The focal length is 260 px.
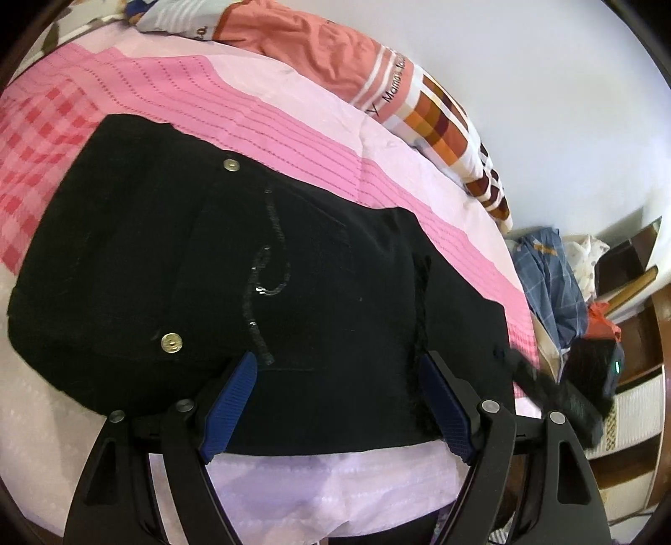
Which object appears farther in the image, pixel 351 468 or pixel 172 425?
pixel 351 468

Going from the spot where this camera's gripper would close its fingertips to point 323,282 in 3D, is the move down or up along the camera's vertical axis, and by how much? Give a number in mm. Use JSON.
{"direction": "up", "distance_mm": 36}

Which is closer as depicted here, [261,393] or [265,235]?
[261,393]

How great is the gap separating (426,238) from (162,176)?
268mm

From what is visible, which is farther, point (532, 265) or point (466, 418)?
point (532, 265)

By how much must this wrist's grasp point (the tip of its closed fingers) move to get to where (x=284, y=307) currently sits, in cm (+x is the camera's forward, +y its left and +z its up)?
(2.4, 3.2, 2.1)

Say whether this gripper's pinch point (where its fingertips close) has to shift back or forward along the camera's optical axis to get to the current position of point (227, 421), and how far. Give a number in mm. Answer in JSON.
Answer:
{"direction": "back", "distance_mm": 54}

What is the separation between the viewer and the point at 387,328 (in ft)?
0.69

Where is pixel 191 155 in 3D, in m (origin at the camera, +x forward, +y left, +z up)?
(0.129, 0.091, 0.081)

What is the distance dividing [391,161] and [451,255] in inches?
6.84

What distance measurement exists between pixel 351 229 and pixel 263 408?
0.15 m

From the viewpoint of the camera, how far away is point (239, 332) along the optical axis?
0.433 ft

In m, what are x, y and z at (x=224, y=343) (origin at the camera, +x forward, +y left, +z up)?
(0.125, 0.059, -0.031)

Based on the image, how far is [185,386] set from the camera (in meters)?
0.10

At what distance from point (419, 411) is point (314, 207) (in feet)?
0.64

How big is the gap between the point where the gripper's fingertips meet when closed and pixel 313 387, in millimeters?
41

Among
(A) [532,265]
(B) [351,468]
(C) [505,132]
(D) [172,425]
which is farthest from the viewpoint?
(A) [532,265]

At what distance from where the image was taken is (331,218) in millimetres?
196

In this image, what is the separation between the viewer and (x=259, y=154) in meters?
0.21

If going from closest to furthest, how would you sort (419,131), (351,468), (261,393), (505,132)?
(261,393) < (351,468) < (419,131) < (505,132)

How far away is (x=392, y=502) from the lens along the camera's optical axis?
154 mm

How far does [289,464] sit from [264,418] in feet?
0.12

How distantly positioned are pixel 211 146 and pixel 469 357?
31.6 cm

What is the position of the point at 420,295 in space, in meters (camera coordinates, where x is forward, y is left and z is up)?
(0.247, -0.084, -0.011)

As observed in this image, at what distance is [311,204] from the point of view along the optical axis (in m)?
0.19

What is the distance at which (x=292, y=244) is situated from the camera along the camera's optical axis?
0.546ft

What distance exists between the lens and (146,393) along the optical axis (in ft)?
0.29
